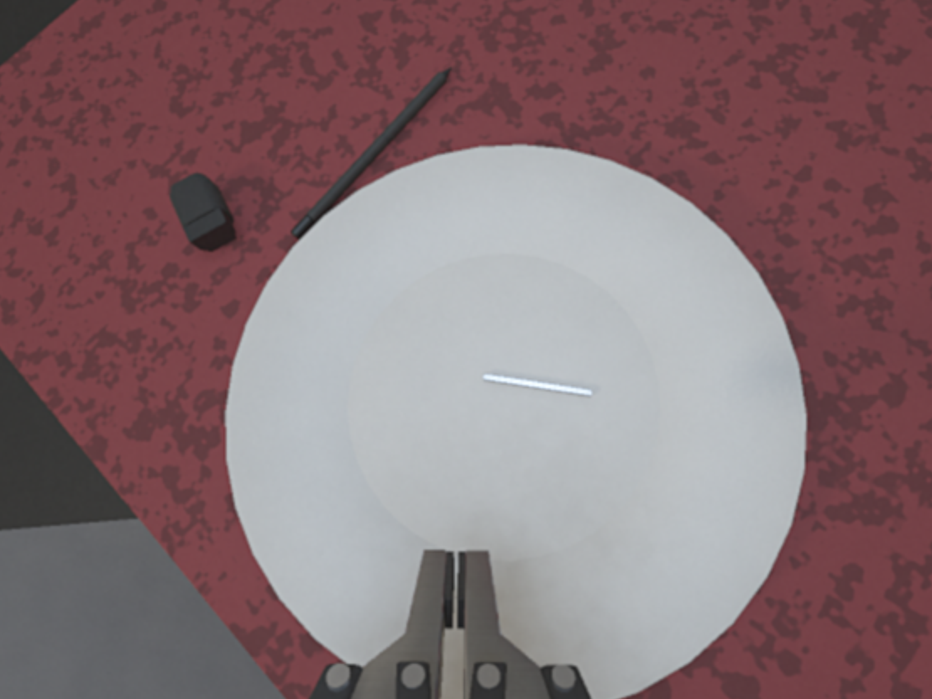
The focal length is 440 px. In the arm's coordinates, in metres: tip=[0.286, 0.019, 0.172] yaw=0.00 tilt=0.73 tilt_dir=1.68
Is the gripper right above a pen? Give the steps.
Pen: pixel (370, 155)
Where the gripper would land if lowered straight down: (479, 535)
Offset right in the image ≈ -0.061 m
Offset up in the image ≈ 0.203 m
Image right, in the arm's axes = (cos(yaw), sin(yaw)) = (cos(0.00), sin(0.00)) = (1.000, 0.000)
Image up, in the arm's axes = (-sin(yaw), cos(yaw)) = (0.000, 1.000)
Move = offset right × image right + offset up × image up = -0.061 × (1.000, 0.000) + 0.203 × (0.000, 1.000) = (-0.061, 0.203) m
Target = tip + move = (0.286, 0.019) + (-0.061, 0.203) = (0.225, 0.222) m
Distance to move = √((-0.061)² + 0.203²) = 0.212 m
Lined up (within 0.02 m)? 0.212 ≥ 0.02, so no
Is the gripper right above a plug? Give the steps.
Plug: pixel (202, 212)
Where the gripper would land if lowered straight down: (479, 535)
Offset right in the image ≈ -0.148 m
Offset up in the image ≈ 0.164 m
Image right, in the arm's axes = (cos(yaw), sin(yaw)) = (cos(0.00), sin(0.00)) = (1.000, 0.000)
Image up, in the arm's axes = (-sin(yaw), cos(yaw)) = (0.000, 1.000)
Move = offset right × image right + offset up × image up = -0.148 × (1.000, 0.000) + 0.164 × (0.000, 1.000) = (-0.148, 0.164) m
Target = tip + move = (0.286, 0.019) + (-0.148, 0.164) = (0.138, 0.183) m
Distance to move = √((-0.148)² + 0.164²) = 0.221 m
Lined up (within 0.02 m)? 0.221 ≥ 0.02, so no
